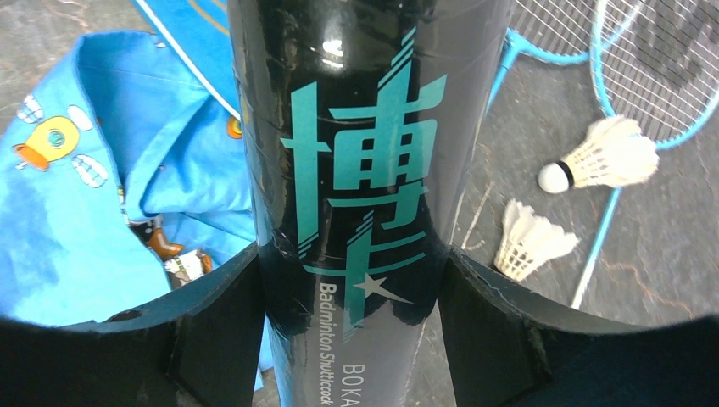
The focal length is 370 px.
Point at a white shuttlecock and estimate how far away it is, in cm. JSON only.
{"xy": [615, 158], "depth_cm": 30.5}
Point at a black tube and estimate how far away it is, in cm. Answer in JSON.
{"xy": [365, 72], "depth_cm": 6.9}
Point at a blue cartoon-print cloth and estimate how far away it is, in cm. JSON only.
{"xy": [123, 144], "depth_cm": 23.5}
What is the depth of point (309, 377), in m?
0.12
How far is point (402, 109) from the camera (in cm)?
7.4
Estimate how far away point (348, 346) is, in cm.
11.3
